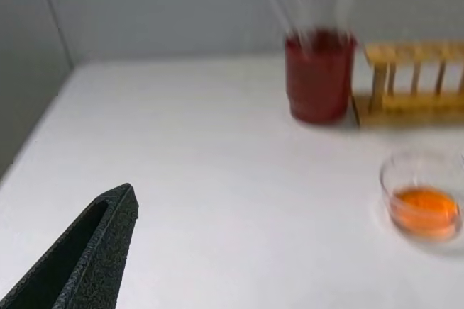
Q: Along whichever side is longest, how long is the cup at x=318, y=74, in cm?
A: about 11.2 centimetres
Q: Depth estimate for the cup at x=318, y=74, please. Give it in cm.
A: about 49.5 centimetres
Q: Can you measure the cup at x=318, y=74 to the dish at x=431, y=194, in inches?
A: about 7.0 inches
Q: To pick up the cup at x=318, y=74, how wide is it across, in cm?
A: about 7.2 centimetres
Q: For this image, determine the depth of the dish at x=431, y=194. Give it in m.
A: about 0.436 metres
